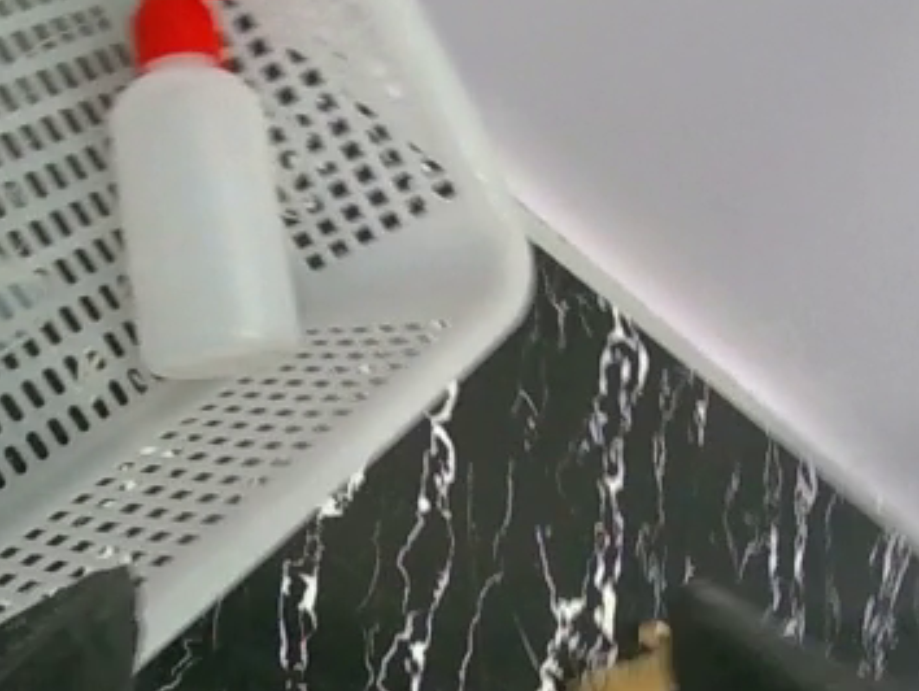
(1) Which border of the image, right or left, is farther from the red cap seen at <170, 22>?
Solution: Right.
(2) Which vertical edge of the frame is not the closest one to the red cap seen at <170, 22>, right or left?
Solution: Right.
